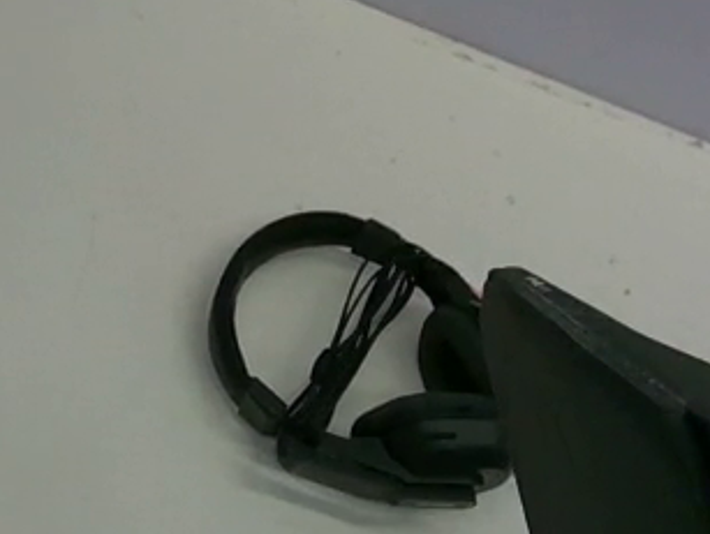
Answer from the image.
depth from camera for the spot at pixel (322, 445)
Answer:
48.3 cm.
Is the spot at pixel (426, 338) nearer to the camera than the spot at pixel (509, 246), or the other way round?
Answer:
The spot at pixel (426, 338).
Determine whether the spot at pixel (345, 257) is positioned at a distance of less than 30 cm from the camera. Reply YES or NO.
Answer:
NO.
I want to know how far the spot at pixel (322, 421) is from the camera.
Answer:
49.9 cm.
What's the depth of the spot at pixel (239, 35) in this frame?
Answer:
67.6 cm.
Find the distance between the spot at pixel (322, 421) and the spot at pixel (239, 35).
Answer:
32.2 cm.
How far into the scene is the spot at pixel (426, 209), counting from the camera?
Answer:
65.4 cm.
